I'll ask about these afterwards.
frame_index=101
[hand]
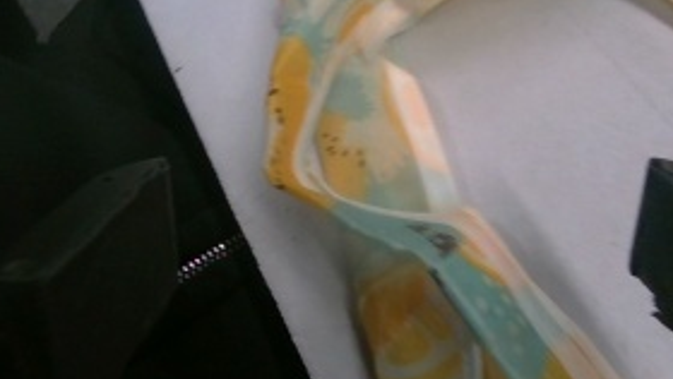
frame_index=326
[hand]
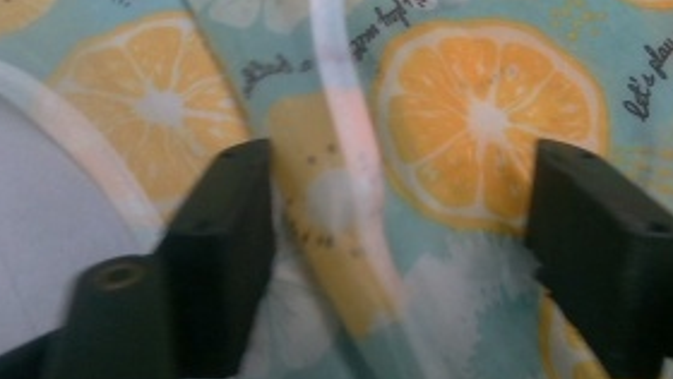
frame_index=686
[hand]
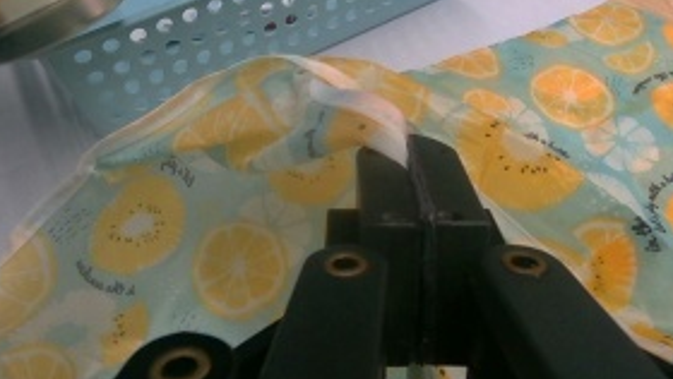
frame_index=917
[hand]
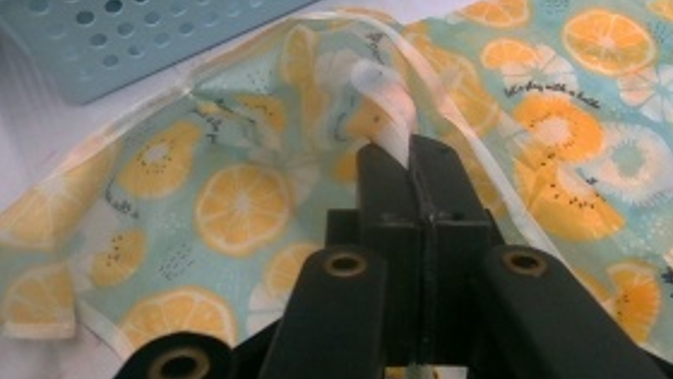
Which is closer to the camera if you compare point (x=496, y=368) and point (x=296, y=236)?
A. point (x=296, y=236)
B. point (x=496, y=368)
B

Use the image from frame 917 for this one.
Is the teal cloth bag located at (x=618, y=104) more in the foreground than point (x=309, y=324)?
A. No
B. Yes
A

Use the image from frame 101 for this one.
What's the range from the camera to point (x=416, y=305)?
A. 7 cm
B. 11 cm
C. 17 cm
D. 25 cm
B

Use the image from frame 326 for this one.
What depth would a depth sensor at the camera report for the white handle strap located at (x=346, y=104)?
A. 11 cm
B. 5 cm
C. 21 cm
A

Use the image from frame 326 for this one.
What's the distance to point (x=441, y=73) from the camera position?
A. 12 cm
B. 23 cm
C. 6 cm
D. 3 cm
A

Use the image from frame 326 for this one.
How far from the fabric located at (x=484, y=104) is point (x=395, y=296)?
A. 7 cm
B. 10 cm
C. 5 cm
C

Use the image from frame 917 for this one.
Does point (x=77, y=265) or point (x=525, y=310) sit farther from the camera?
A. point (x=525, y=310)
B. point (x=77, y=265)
B

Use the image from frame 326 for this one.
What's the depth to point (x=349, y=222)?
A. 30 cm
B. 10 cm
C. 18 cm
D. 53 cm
B

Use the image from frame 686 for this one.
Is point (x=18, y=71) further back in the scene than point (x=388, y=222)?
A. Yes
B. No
A

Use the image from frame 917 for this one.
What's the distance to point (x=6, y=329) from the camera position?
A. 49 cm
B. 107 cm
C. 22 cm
C

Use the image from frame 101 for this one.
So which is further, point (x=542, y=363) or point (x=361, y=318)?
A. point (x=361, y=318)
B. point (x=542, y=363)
A

